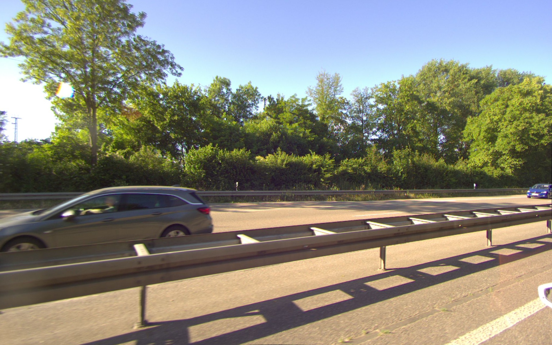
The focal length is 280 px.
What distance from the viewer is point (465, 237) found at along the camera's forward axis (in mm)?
8347

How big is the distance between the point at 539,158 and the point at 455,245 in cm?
5509

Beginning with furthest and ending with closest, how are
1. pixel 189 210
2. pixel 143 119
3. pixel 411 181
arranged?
1. pixel 143 119
2. pixel 411 181
3. pixel 189 210

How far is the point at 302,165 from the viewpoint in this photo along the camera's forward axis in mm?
23917

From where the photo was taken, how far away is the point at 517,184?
42628 mm

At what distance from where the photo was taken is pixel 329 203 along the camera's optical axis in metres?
18.0

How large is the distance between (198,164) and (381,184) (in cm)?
1770

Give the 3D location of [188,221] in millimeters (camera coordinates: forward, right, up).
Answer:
(6685, -2125, -1071)

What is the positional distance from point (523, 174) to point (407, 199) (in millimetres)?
34658

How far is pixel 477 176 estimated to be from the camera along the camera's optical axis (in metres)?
36.9

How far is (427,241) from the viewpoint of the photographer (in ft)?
25.5

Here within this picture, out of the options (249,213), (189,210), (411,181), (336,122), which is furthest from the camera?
(336,122)

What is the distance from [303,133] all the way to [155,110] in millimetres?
19377

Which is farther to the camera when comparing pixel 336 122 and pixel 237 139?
pixel 336 122

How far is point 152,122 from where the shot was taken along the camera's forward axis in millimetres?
31681

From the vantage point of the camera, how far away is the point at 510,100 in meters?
40.9

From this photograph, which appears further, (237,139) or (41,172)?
(237,139)

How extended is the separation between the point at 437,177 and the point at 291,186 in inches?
792

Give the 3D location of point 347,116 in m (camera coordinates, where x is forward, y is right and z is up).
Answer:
(61.56, 15.08, 12.19)

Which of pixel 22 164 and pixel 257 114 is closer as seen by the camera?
pixel 22 164

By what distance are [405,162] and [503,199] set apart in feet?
29.8

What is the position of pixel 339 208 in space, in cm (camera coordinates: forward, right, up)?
(1544, 336, -177)

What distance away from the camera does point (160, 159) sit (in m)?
19.0
